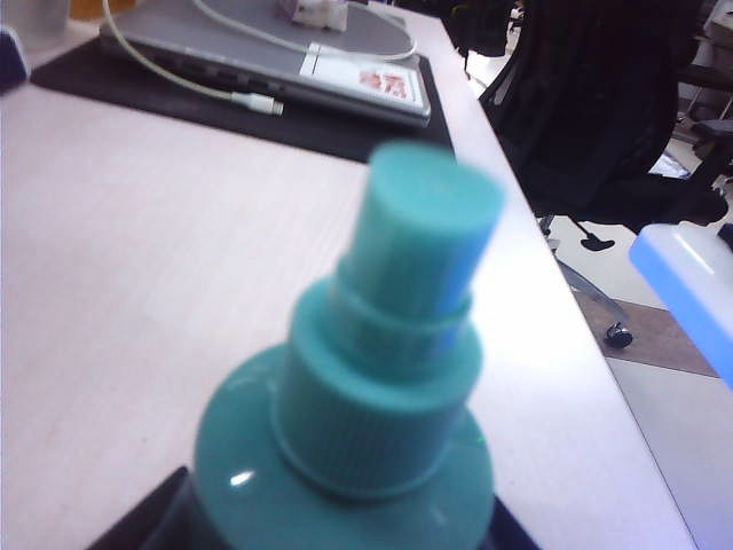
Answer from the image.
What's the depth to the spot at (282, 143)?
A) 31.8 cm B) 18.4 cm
A) 31.8 cm
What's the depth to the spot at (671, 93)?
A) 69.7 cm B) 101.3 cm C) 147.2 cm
B) 101.3 cm
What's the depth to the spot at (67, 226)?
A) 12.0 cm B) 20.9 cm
B) 20.9 cm
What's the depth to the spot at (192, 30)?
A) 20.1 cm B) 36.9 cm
B) 36.9 cm
